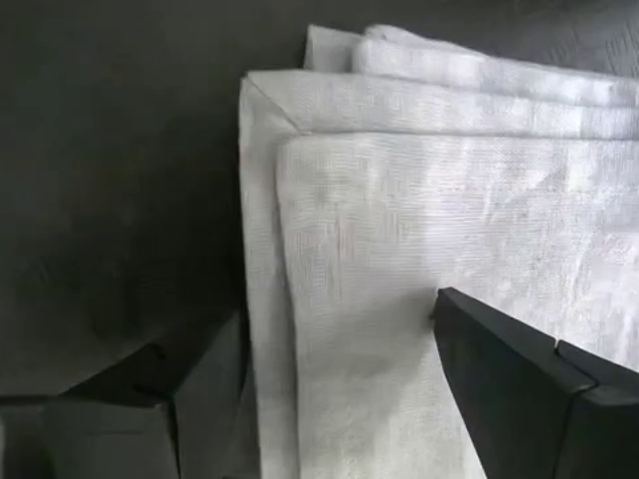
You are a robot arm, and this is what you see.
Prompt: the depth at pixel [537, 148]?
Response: 11.2 cm

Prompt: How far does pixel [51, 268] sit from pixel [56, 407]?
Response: 7.0 cm

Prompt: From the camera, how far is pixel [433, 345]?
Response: 11.1 cm

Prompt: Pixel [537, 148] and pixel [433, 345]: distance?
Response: 5.7 cm

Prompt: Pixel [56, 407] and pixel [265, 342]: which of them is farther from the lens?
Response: pixel [265, 342]

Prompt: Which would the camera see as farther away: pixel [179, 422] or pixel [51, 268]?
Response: pixel [51, 268]

